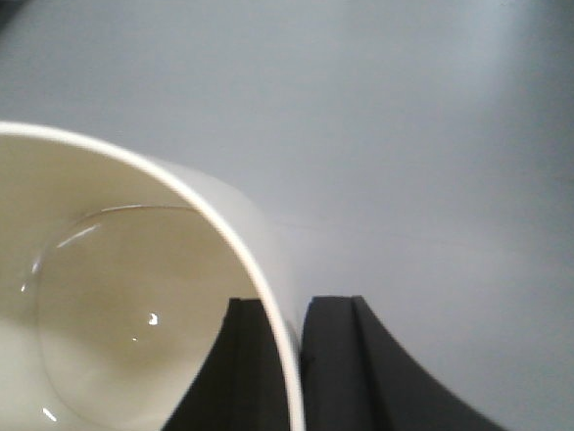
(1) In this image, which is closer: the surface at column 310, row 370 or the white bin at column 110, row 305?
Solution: the surface at column 310, row 370
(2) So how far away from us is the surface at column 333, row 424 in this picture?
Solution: 8.0 cm
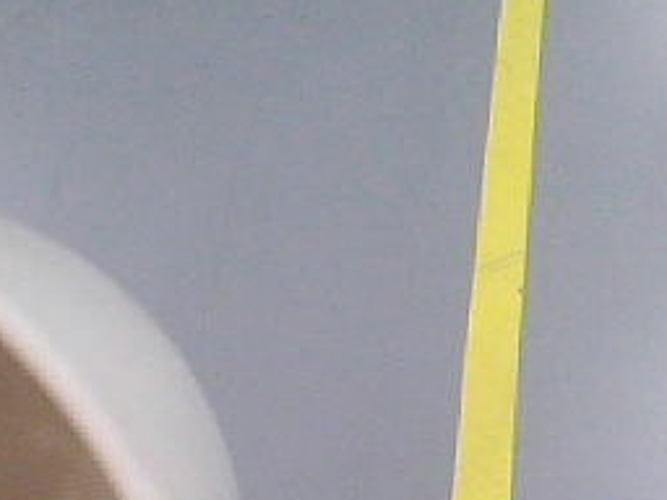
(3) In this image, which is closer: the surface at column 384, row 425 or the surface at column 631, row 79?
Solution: the surface at column 384, row 425
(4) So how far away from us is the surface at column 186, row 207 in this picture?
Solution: 149.2 cm
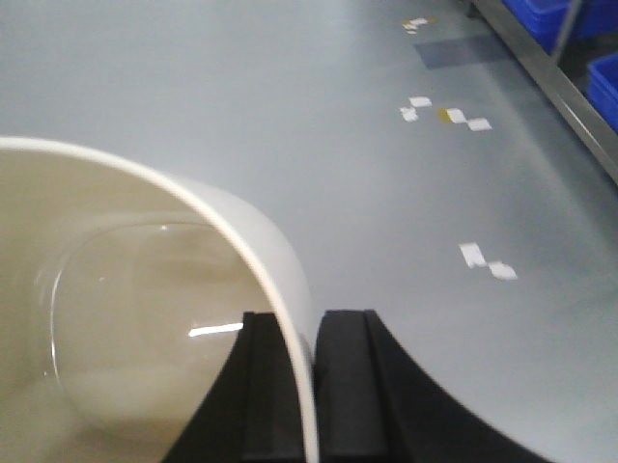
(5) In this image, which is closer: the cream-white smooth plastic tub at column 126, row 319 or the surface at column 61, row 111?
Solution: the cream-white smooth plastic tub at column 126, row 319
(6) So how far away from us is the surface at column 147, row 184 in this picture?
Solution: 13.4 cm
